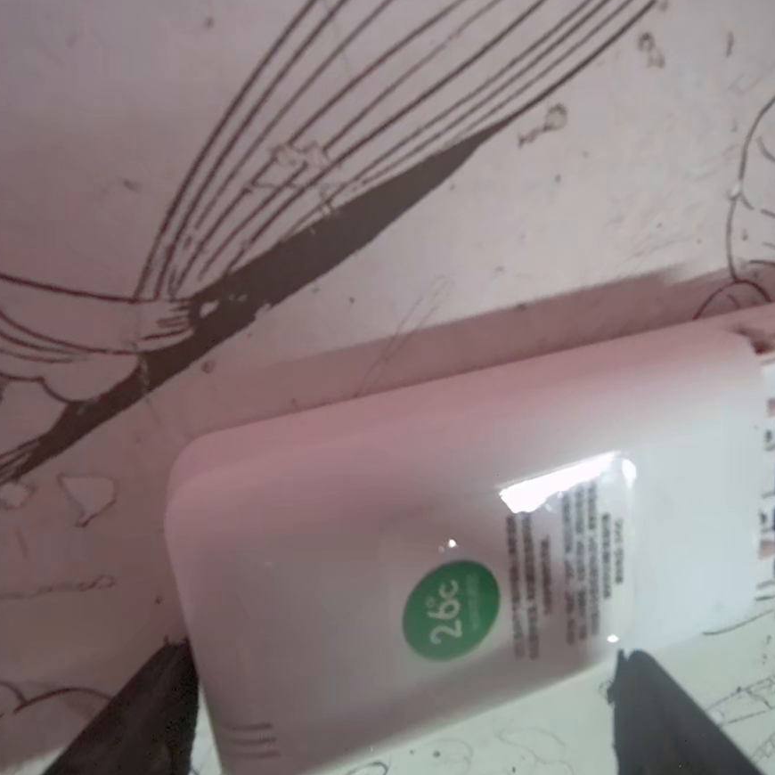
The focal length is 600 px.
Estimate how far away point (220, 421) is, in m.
0.092
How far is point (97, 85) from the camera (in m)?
0.077
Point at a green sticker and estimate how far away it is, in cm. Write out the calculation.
Location: (456, 598)
Endpoints: (427, 657), (475, 562)
Apparent span = √((475 − 427)² + (657 − 562)²) = 106 px
Real span ≈ 1.5 cm
Distance = focal length × real span / apparent span = 600 × 1.5 / 106 = 8.5 cm
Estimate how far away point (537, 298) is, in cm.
10.4
